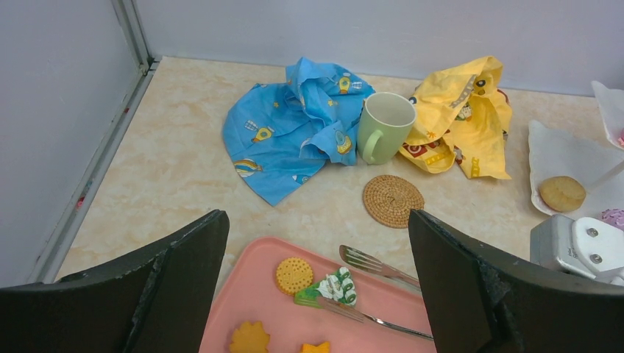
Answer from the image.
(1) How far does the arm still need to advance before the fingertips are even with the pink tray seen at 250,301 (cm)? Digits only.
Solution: 5.0
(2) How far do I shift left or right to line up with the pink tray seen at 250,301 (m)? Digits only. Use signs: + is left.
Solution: 0.080
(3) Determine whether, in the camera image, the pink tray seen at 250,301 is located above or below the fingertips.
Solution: below
